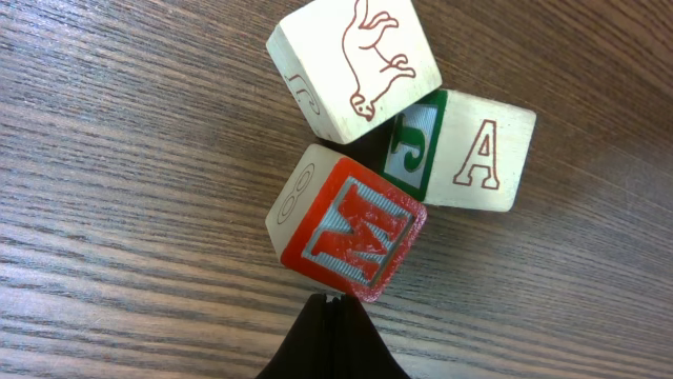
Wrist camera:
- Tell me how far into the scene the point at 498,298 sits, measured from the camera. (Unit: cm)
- 14.6 centimeters
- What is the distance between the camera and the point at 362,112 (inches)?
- 3.1 inches
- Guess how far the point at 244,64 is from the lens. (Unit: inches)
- 3.8 inches
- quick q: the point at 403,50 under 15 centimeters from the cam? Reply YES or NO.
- YES
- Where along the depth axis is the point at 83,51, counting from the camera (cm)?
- 8.4 centimeters
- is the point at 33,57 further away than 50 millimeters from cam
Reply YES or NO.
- YES
